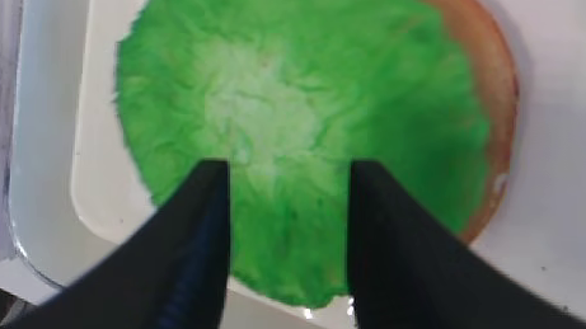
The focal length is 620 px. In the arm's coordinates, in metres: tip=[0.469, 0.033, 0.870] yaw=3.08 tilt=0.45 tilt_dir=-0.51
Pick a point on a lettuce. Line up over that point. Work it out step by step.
Lettuce: at (299, 99)
Where the gripper would land: (374, 124)
Offset right in the image: about -0.025 m
Offset up in the image: about 0.004 m
Image right, in the arm's axes = (cos(yaw), sin(yaw)) = (cos(3.08), sin(3.08)) = (-0.998, 0.062)
Image up, in the arm's axes = (-sin(yaw), cos(yaw)) = (-0.062, -0.998)
Move = offset right * image right + offset up * image up = -0.025 * (-0.998, 0.062) + 0.004 * (-0.062, -0.998) = (0.025, -0.006) m
Goal = tip + move = (0.469, 0.033) + (0.025, -0.006) = (0.494, 0.027) m
Distance to move = sqrt(0.025^2 + (-0.006)^2) = 0.026 m
Lined up to begin with (within 0.02 m)? 0.026 >= 0.02, so no
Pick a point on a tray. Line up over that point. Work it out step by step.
Tray: at (71, 169)
Where the gripper would land: (374, 124)
Offset right in the image: about -0.135 m
Offset up in the image: about -0.040 m
Image right, in the arm's axes = (cos(yaw), sin(yaw)) = (cos(3.08), sin(3.08)) = (-0.998, 0.062)
Image up, in the arm's axes = (-sin(yaw), cos(yaw)) = (-0.062, -0.998)
Move = offset right * image right + offset up * image up = -0.135 * (-0.998, 0.062) + (-0.040) * (-0.062, -0.998) = (0.137, 0.032) m
Goal = tip + move = (0.469, 0.033) + (0.137, 0.032) = (0.606, 0.065) m
Distance to move = sqrt(0.137^2 + 0.032^2) = 0.141 m
Lined up to begin with (within 0.02 m)? 0.141 >= 0.02, so no
